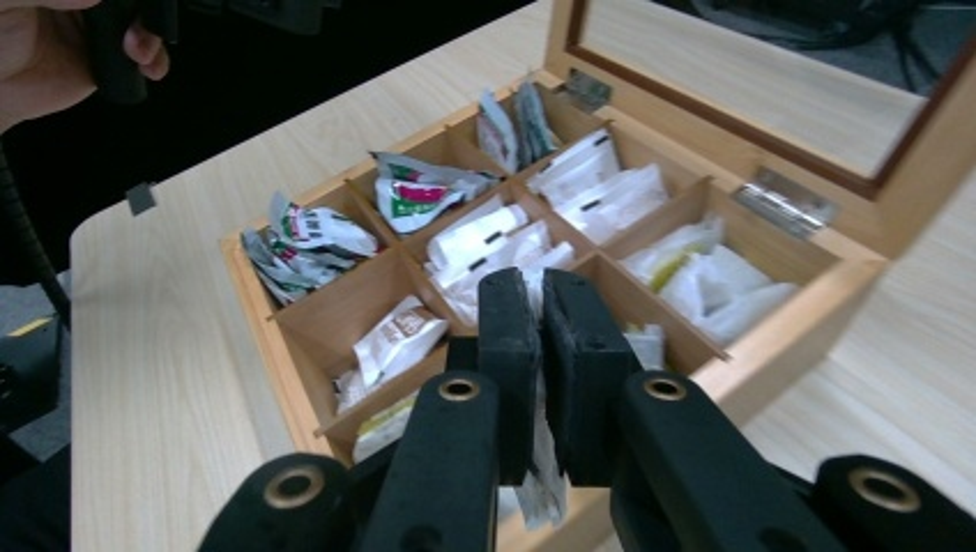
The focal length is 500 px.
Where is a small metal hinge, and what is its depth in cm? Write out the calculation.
Location: (774, 196)
Opposite edges: (750, 183), (825, 227)
Apparent span = √((825 - 750)² + (227 - 183)²) = 87 px
True span ≈ 3.7 cm
Distance from the camera = focal length · true span / apparent span = 500 · 3.7 / 87 = 21.3 cm
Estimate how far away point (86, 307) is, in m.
0.382
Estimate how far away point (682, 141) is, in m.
0.257
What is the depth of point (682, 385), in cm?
7.1
